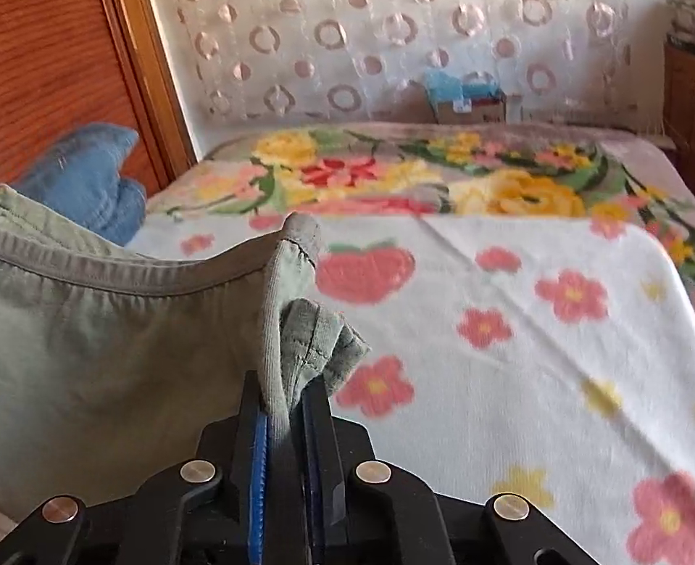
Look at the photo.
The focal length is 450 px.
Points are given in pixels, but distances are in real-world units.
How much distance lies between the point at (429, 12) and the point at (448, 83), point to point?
32.9 centimeters
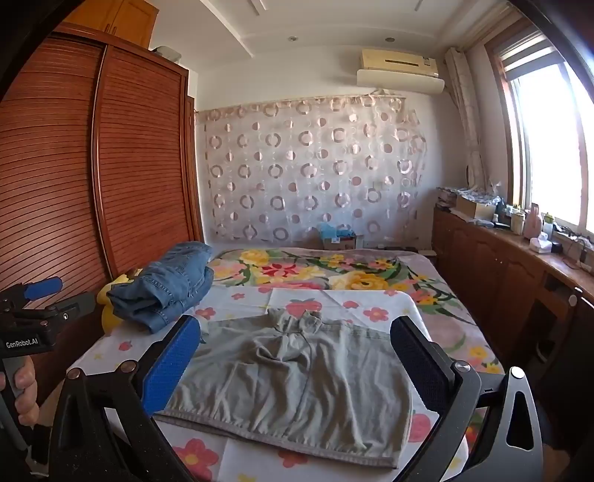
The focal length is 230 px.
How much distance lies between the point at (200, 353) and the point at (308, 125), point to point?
216.0 centimeters
